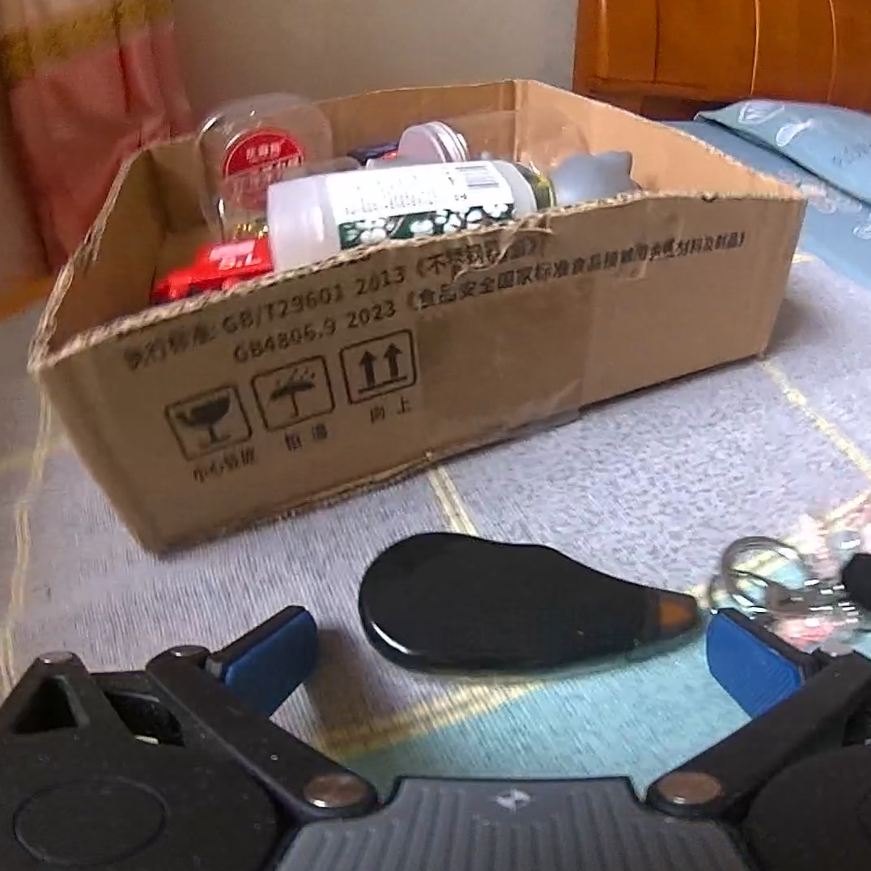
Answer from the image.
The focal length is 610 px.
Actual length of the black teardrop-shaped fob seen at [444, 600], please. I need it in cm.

8.6 centimeters

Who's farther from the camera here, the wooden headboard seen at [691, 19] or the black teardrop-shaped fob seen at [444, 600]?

the wooden headboard

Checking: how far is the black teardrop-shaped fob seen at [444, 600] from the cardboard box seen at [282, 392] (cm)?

6.7 centimeters

